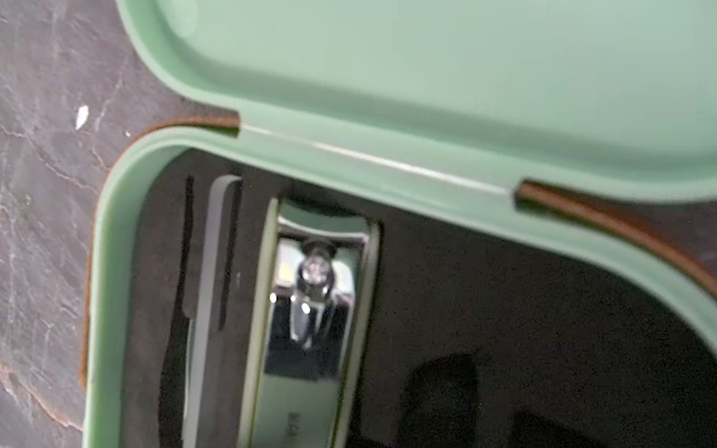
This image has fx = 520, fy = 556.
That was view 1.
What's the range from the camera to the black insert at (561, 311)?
8.1 cm.
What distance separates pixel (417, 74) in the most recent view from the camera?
8.1 cm.
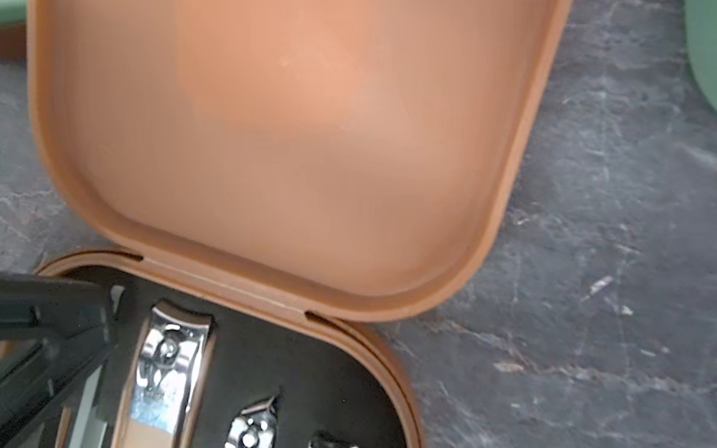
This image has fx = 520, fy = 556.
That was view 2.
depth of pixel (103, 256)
12.1 cm.
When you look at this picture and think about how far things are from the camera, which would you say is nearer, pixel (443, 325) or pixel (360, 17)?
Pixel (360, 17).
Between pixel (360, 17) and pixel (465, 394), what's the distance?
8.7 cm.
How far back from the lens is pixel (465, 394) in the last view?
13.4 cm.
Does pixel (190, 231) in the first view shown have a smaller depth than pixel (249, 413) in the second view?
Yep.
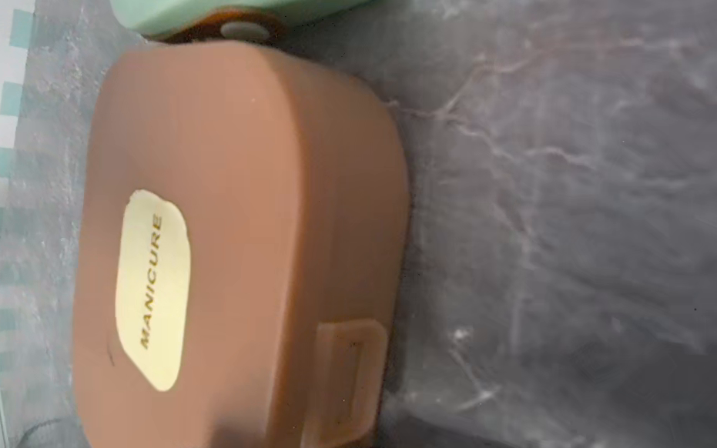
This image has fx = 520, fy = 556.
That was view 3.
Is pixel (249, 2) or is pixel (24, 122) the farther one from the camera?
Pixel (24, 122).
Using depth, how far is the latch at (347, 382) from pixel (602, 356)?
4.1 cm.
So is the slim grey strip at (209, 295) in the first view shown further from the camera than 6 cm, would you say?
Yep.
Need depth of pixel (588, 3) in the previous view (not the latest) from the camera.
13.4 cm.
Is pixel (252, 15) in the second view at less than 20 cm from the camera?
Yep.
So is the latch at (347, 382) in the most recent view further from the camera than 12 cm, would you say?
Nope.
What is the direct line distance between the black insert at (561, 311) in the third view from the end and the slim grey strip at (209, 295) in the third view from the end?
6.2 cm.
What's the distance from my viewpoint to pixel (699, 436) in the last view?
7.1 cm.
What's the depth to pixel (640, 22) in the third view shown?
7.5 cm.
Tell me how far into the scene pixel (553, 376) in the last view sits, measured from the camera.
8.3 cm.
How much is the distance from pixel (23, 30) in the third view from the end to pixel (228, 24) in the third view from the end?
7.7 cm.
